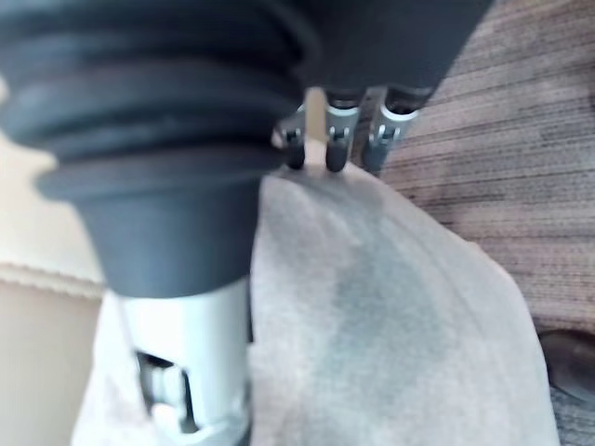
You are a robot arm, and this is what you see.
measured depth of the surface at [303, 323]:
0.117 metres.
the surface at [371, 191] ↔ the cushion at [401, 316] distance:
0.066 metres.
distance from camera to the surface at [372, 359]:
0.116 metres.
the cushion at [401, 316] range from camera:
0.127 metres.
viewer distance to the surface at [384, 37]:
0.066 metres.
